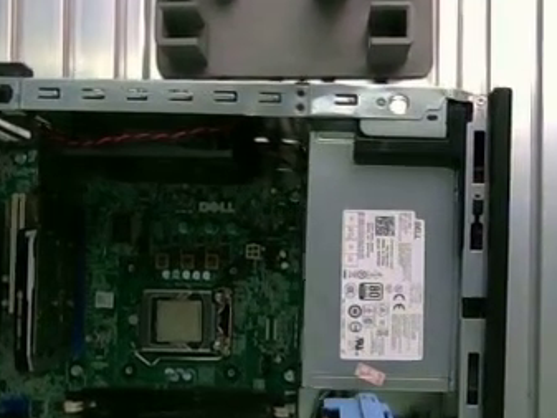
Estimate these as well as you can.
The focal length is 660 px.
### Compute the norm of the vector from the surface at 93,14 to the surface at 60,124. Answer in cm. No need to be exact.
19 centimetres.

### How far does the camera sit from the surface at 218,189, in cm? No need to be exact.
49 centimetres.

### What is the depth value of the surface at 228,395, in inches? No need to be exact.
18 inches.

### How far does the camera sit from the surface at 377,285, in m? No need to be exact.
0.33 metres.

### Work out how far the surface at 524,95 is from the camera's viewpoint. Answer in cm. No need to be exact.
49 centimetres.

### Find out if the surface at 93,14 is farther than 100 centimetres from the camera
Nope.

